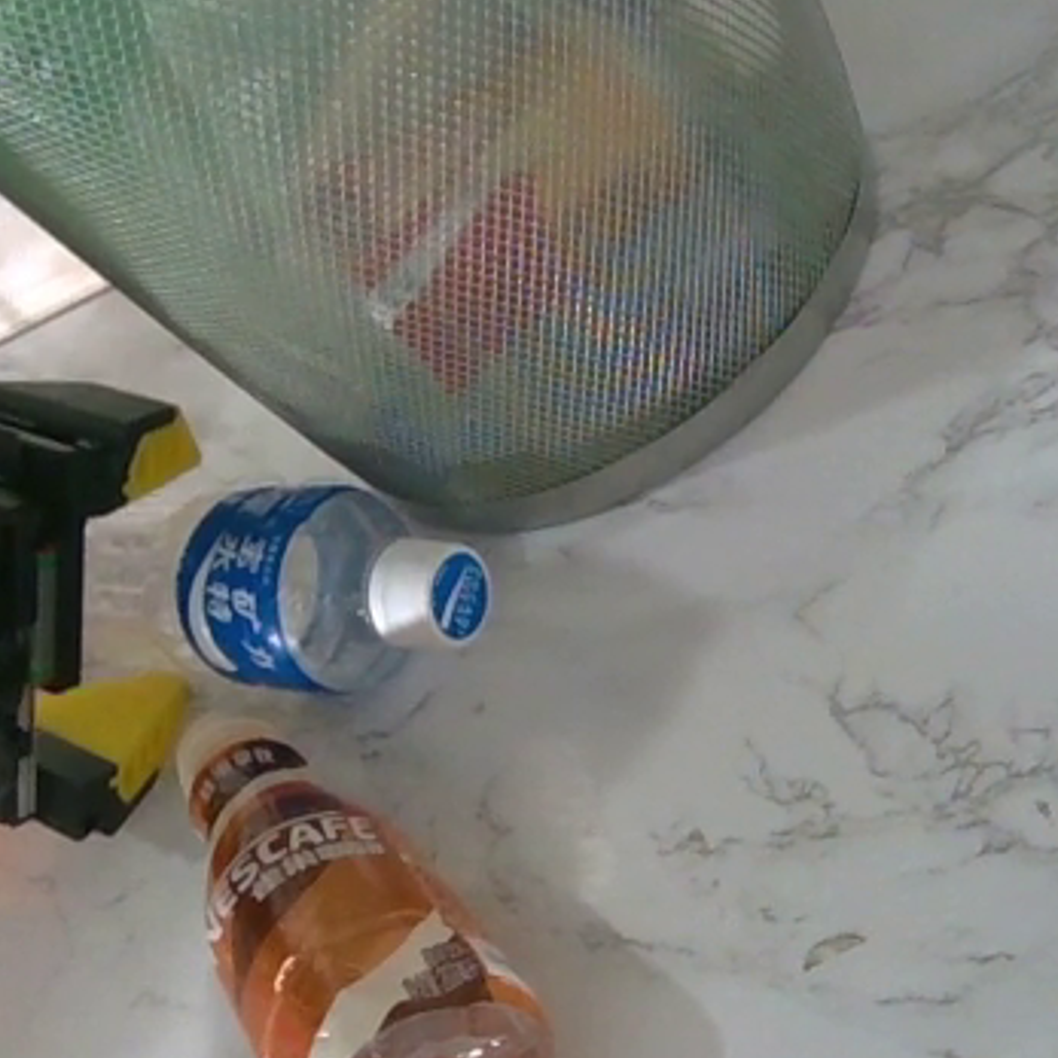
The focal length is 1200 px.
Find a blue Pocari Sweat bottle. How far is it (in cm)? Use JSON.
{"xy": [306, 589], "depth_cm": 34.0}
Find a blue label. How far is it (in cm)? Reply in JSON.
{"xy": [233, 562], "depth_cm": 35.0}
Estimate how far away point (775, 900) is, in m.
0.272
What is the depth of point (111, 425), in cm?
33.4
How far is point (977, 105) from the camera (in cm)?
38.1
